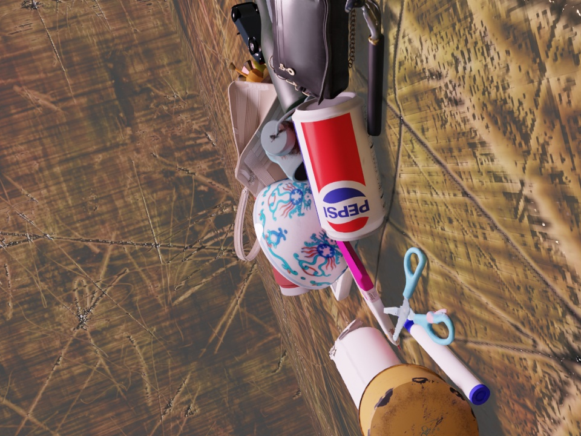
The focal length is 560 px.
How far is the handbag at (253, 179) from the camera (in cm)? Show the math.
Opposite edges: (247, 81), (253, 259)
Real size across the view ≈ 22.9 cm
Size in pixels = √((253 - 247)² + (259 - 81)²) = 178 px
Depth = focal length · real size / size in pixels = 560 · 22.9 / 178 = 72.0 cm
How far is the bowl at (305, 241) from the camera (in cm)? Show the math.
Opposite edges: (270, 184), (320, 289)
Real size across the view ≈ 13.8 cm
Size in pixels = √((320 - 270)² + (289 - 184)²) = 116 px
Depth = focal length · real size / size in pixels = 560 · 13.8 / 116 = 66.6 cm
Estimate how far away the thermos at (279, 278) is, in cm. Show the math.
Opposite edges: (254, 223), (307, 292)
Real size across the view ≈ 16.3 cm
Size in pixels = √((307 - 254)² + (292 - 223)²) = 87 px
Depth = focal length · real size / size in pixels = 560 · 16.3 / 87 = 104.9 cm
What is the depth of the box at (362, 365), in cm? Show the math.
Opposite edges: (358, 319), (357, 407)
Real size across the view ≈ 11.6 cm
Size in pixels = √((358 - 357)² + (407 - 319)²) = 88 px
Depth = focal length · real size / size in pixels = 560 · 11.6 / 88 = 73.8 cm
